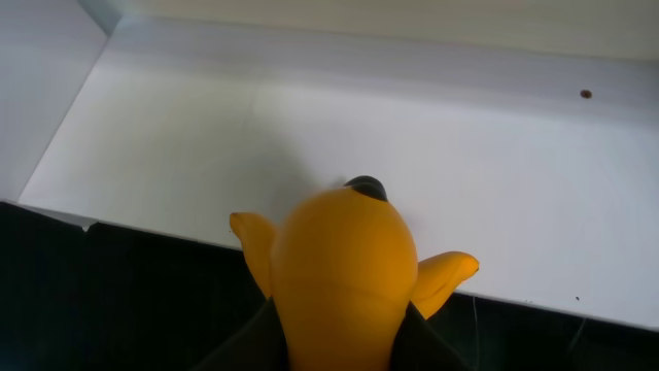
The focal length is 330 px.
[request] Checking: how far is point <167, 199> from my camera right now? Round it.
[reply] 25 centimeters.
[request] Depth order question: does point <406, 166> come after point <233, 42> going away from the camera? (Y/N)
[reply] N
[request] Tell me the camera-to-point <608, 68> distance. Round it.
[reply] It's about 27 centimeters away.
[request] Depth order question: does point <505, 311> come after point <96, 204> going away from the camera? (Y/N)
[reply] N
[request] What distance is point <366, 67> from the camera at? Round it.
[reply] About 29 centimeters from the camera.
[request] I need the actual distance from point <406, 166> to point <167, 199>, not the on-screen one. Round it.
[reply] It comes to 18 centimeters.
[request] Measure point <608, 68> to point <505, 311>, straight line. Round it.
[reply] Roughly 22 centimeters.
